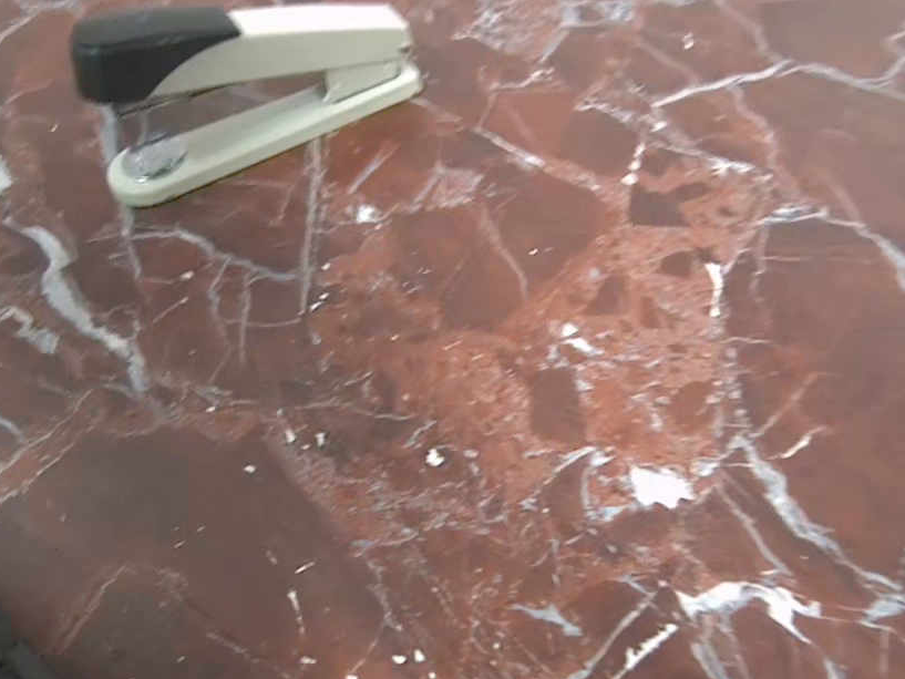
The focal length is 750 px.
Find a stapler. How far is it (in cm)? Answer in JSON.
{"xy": [147, 54], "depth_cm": 30.3}
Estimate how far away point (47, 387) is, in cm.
28.5
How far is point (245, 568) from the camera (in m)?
0.243
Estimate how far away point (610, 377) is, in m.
0.283
